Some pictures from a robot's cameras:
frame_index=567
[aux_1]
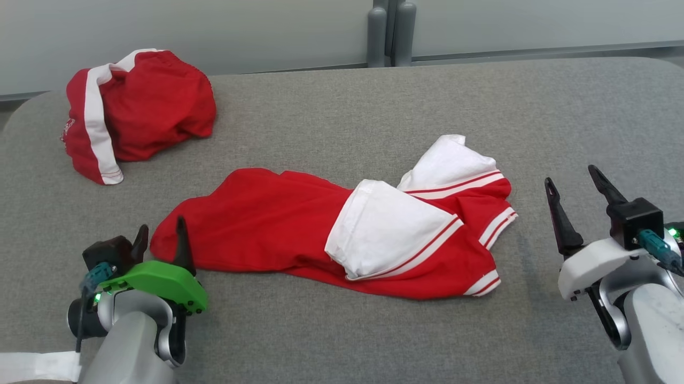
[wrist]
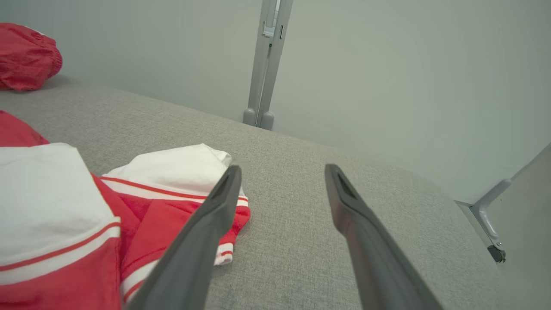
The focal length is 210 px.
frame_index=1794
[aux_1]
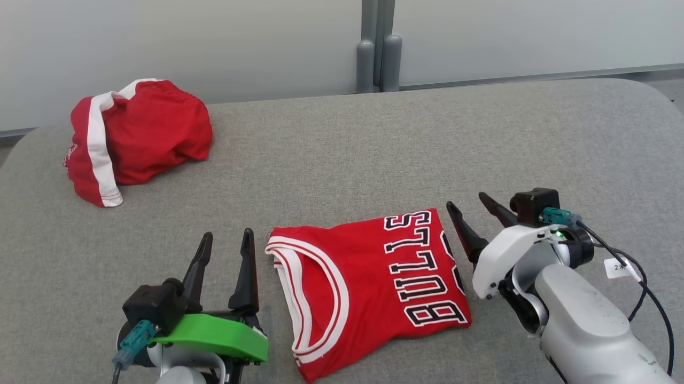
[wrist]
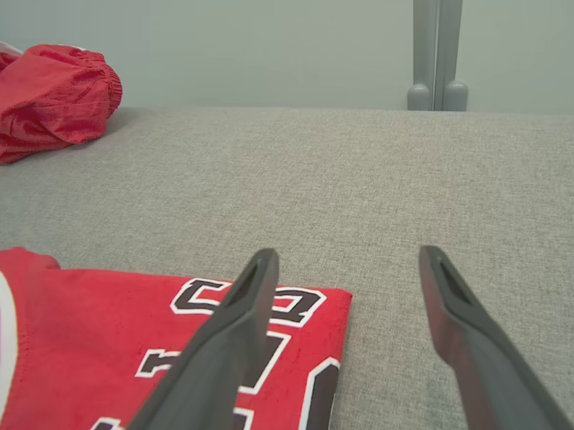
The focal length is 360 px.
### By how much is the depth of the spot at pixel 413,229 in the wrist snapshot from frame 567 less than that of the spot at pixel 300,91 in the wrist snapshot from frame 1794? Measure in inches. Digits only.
16.1

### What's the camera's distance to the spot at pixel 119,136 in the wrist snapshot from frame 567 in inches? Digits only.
11.1

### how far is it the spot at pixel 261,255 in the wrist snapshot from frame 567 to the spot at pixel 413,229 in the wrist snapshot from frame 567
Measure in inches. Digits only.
8.5

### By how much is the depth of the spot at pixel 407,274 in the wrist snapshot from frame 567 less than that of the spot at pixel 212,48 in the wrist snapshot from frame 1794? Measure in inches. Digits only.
25.1

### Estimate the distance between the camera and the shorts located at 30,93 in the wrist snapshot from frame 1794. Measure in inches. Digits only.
14.5

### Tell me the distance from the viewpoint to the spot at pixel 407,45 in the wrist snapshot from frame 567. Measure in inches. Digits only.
21.2

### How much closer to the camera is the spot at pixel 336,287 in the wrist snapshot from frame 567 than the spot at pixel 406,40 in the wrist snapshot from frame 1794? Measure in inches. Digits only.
14.6

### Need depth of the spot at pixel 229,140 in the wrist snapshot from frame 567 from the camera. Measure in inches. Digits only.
13.2

